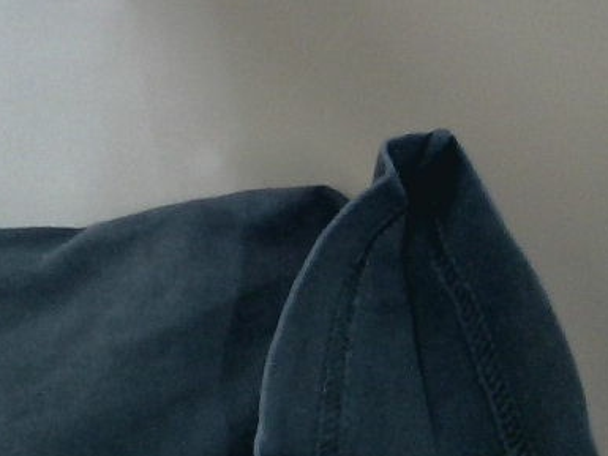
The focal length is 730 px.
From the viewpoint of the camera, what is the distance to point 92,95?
0.760 ft

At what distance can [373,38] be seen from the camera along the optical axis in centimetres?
26.3

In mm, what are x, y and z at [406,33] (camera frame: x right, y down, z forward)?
(36, -70, 267)

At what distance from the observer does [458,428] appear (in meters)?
0.163

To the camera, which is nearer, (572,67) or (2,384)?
(2,384)

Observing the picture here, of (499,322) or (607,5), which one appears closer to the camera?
(499,322)

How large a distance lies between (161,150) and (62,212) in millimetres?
36

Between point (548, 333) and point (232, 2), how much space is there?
167mm

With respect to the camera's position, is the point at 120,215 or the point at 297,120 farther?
the point at 297,120

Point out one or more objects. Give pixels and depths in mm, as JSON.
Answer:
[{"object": "clothes", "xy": [49, 384], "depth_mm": 169}]

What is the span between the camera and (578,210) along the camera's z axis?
0.220 m

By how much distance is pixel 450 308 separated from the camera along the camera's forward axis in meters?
0.172

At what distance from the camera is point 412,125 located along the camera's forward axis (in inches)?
9.31

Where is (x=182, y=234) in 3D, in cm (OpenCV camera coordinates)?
(-3.2, 0.2, 19.2)

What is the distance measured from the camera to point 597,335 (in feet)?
0.632

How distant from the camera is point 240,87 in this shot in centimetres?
24.1

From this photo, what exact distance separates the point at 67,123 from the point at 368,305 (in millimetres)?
115

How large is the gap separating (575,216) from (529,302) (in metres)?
0.060
